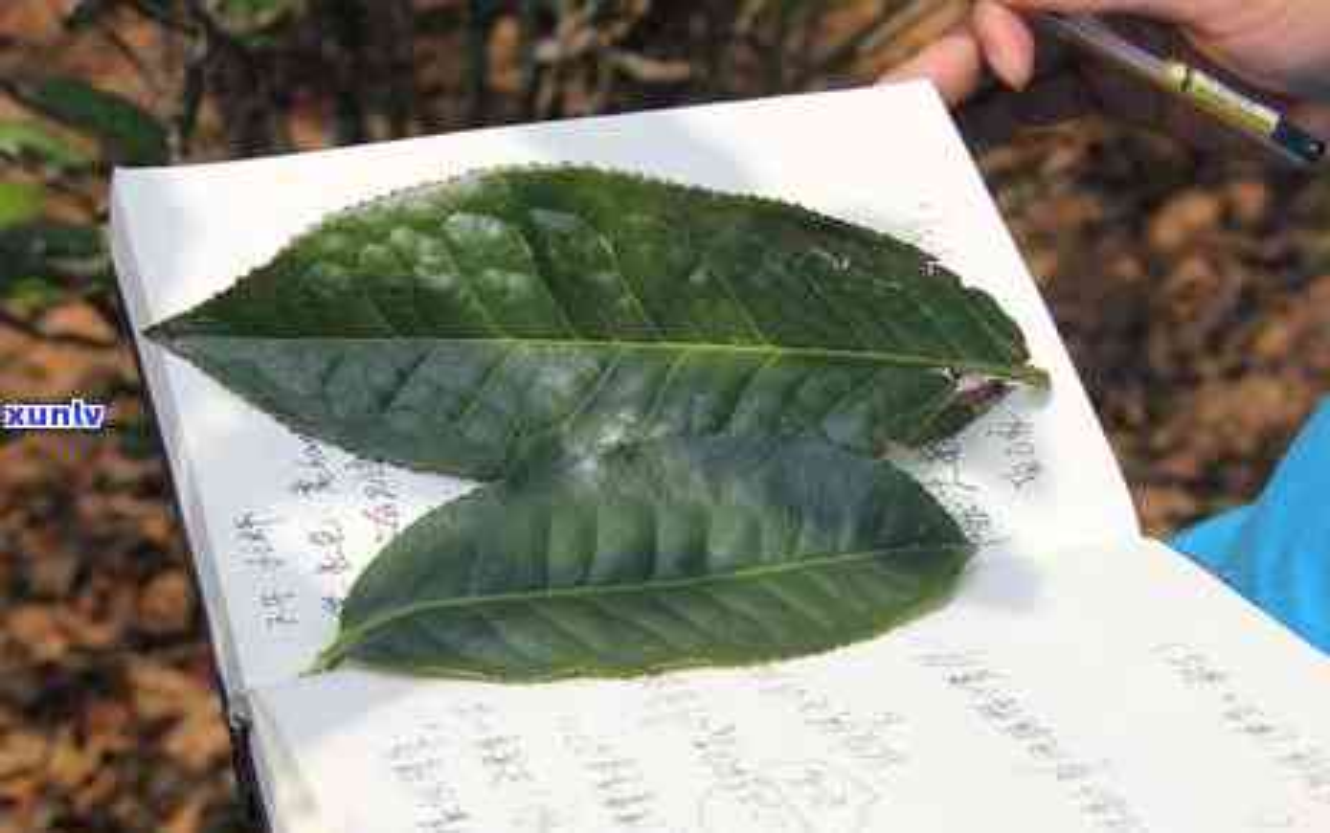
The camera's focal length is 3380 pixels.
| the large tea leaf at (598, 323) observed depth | 54.5 cm |
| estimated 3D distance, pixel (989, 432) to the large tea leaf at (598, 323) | 7.2 cm |
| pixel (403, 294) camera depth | 53.9 cm |
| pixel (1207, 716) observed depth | 51.9 cm |
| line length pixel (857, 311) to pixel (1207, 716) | 9.1 cm |
